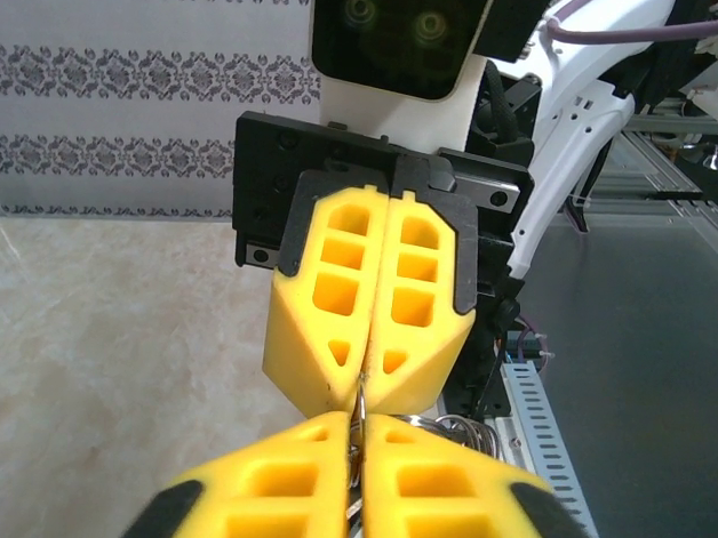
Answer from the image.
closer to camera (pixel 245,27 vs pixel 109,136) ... Pixel 245,27.
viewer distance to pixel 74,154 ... 71.7 centimetres.
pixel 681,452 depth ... 47.8 centimetres.
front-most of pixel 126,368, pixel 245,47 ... Pixel 126,368.
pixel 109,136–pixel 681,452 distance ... 87.0 centimetres.
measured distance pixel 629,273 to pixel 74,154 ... 89.2 centimetres.
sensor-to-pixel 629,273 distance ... 68.2 centimetres.
